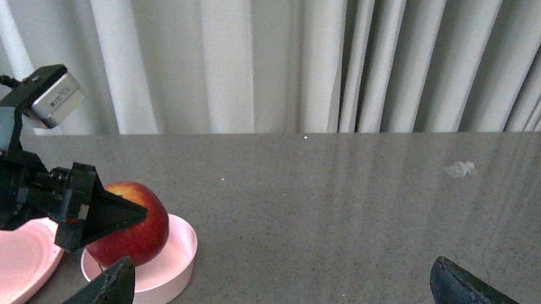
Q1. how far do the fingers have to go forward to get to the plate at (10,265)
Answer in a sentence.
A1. The gripper's remaining advance to be level with the plate at (10,265) is 23.5cm.

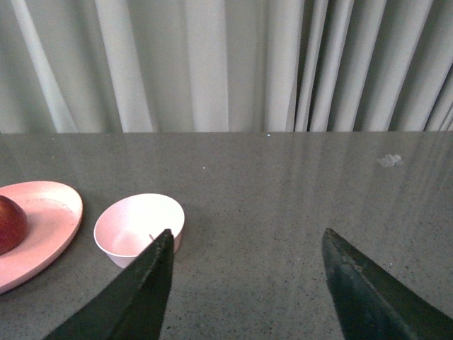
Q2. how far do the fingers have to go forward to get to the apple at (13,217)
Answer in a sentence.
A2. The gripper's remaining advance to be level with the apple at (13,217) is 22.5cm.

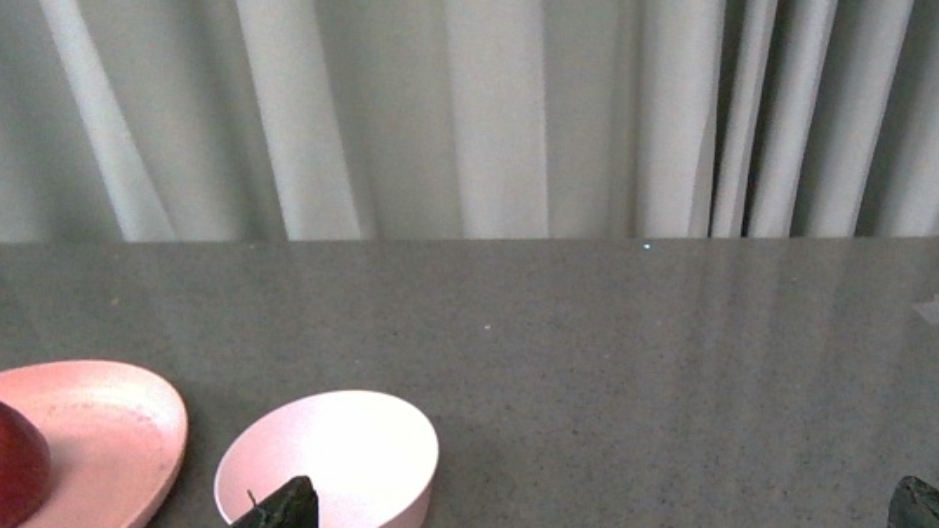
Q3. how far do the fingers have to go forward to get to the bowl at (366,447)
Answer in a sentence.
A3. The gripper's remaining advance to be level with the bowl at (366,447) is 27.1cm.

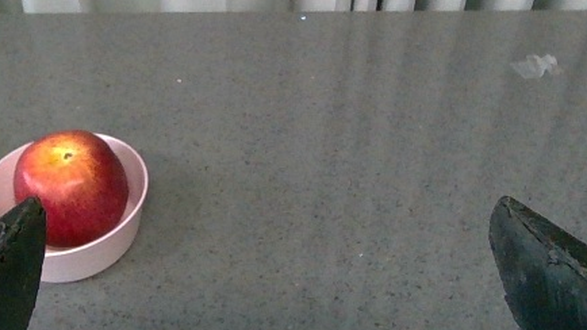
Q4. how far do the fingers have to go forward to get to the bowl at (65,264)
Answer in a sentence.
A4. The gripper's remaining advance to be level with the bowl at (65,264) is 16.7cm.

